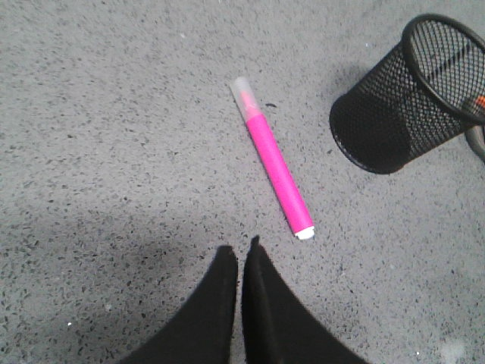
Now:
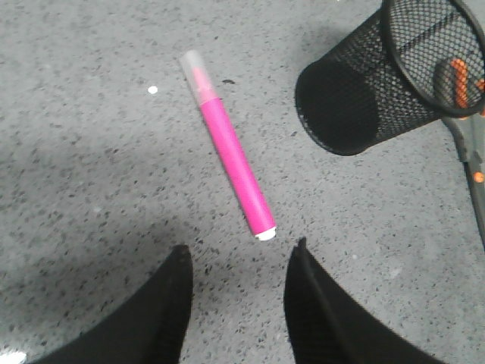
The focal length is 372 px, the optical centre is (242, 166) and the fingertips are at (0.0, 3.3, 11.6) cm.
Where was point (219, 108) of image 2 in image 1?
[263, 122]
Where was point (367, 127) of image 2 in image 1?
[398, 148]
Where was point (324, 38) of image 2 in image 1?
[355, 74]
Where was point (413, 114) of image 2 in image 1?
[441, 130]
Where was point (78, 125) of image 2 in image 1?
[147, 131]
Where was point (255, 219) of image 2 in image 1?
[294, 219]
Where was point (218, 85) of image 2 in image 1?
[261, 107]
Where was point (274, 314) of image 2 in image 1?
[314, 310]
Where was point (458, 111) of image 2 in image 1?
[481, 120]
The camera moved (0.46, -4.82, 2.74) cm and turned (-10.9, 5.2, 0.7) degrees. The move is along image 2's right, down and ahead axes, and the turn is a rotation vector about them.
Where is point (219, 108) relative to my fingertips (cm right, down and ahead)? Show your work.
In image 1: (263, 122)
Lens distortion: small
Corrected for the turn = (263, 122) rotated by (10.9, -5.2, -0.7) degrees = (228, 48)
Disparity in y = 48 - 108 = -60 px
Pixels from centre = 48 - 166 = -118 px
Depth = (focal length * move down - pixels from centre * move ahead) / disparity = (372 * (-4.82) - (-118) * 2.74) / (-60) = (-1793.04 - (-323.32)) / (-60) = -1469.72 / (-60) = 24.5 cm
Right of the camera = (x - centre x) * depth / focal length = (219 - 242) * 24.5 / 372 = -1.5 cm
Down from the camera = (y - centre y) * depth / focal length = (108 - 166) * 24.5 / 372 = -3.8 cm
From the fingertips = (right, down, depth) - fingertips = (-1.5, -3.8, 24.5) - (0.0, 3.3, 11.6) = (-1.5, -7.1, 12.9) cm
If I closed now, would that point be between the fingertips? no
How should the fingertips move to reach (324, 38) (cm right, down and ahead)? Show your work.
In image 1: (355, 74)
Lens distortion: small
Corrected for the turn = (355, 74) rotated by (10.9, -5.2, -0.7) degrees = (324, -4)
Disparity in y = -4 - 38 = -42 px
Pixels from centre = -4 - 166 = -170 px
Depth = (focal length * move down - pixels from centre * move ahead) / disparity = (372 * (-4.82) - (-170) * 2.74) / (-42) = (-1793.04 - (-465.8)) / (-42) = -1327.24 / (-42) = 31.6 cm
Right of the camera ≈ 6.8 cm
Down from the camera ≈ -10.8 cm
From the fingertips = (right, down, depth) - fingertips = (6.8, -10.8, 31.6) - (0.0, 3.3, 11.6) = (6.8, -14.1, 20.0) cm
If I closed now, would that point be between the fingertips? no
